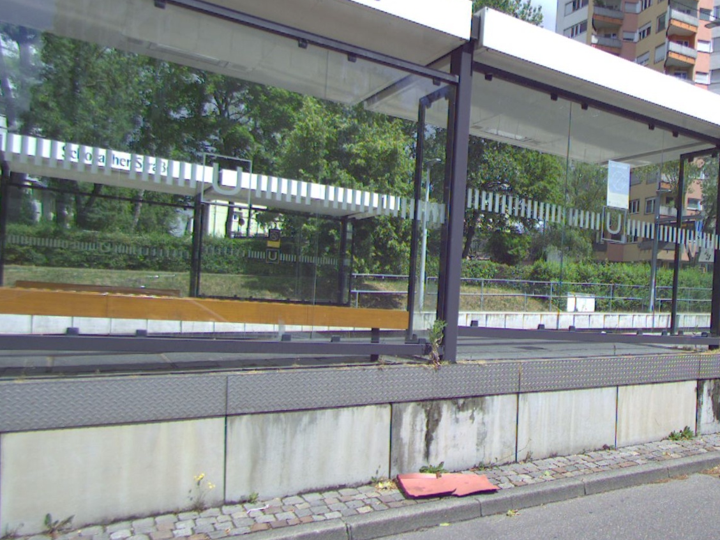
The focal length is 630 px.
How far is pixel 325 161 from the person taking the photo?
80.2ft

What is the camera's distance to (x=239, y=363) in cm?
431

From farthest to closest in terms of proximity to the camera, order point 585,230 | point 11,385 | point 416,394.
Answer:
1. point 585,230
2. point 416,394
3. point 11,385

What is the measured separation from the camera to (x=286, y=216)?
2469 cm

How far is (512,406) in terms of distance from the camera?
515 cm

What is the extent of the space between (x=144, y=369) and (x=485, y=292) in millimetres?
26380

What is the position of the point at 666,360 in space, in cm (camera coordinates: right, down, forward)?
(309, 87, 596)

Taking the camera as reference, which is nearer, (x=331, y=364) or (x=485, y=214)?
(x=331, y=364)

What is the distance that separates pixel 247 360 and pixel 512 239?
4196 cm

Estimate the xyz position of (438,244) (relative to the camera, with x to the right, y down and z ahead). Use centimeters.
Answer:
(64, -20, 504)

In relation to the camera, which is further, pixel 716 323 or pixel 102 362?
pixel 716 323

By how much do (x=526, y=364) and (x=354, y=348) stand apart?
1486 mm

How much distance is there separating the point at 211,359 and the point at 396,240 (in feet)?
65.0

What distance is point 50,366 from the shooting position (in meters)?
4.19

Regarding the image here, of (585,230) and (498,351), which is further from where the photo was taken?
(585,230)

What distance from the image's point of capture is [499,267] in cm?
3585

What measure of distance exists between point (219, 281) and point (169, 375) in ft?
69.6

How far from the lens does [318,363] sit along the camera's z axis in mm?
4442

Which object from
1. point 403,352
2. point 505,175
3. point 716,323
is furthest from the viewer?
point 505,175

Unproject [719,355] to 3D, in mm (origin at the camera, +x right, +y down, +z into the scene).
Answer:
(3888, 879, 6321)

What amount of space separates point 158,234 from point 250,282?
498cm

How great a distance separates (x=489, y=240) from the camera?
147 feet

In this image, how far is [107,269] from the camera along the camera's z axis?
23967mm
